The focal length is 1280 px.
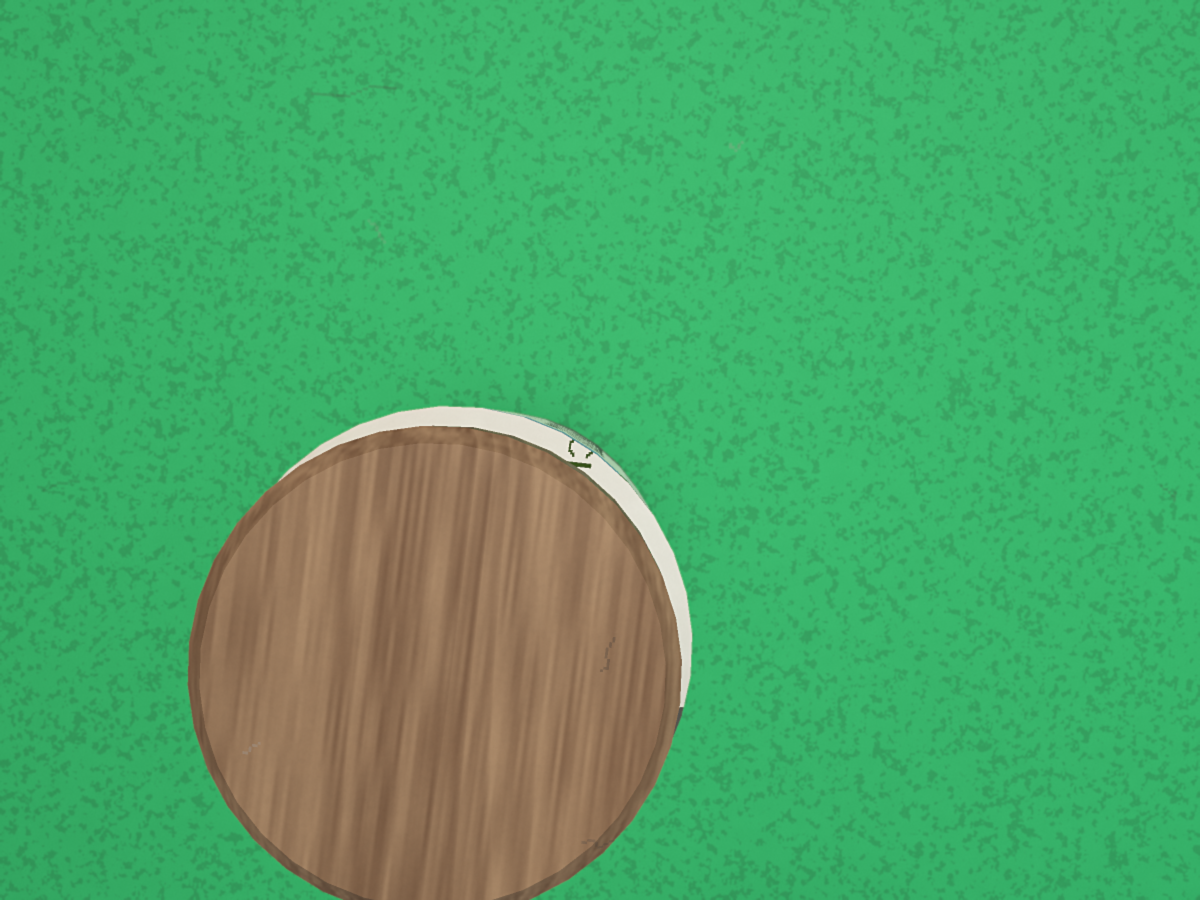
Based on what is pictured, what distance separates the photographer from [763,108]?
259 mm

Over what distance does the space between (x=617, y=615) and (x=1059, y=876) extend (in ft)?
0.532

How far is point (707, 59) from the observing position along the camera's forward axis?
25.9cm

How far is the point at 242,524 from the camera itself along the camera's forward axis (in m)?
0.149

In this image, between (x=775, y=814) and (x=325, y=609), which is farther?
(x=775, y=814)

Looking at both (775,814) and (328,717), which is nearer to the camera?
(328,717)

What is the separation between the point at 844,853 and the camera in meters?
0.262

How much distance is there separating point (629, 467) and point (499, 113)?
0.076 m

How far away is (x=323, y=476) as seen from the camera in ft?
0.483

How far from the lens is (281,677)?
0.485 feet

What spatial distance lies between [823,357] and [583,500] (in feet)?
0.409

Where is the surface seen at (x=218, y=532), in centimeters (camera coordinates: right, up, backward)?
(-7.8, -1.7, -26.0)

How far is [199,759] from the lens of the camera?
0.857 feet

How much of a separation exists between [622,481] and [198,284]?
13.1cm

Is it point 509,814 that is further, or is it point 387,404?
point 387,404

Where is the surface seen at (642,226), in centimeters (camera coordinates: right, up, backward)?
(0.9, 4.5, -25.9)

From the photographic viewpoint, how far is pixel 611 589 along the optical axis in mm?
148

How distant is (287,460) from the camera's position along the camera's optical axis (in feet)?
0.854

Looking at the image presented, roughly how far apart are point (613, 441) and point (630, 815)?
119 millimetres

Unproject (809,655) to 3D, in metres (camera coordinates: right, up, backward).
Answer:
(0.043, -0.042, -0.261)
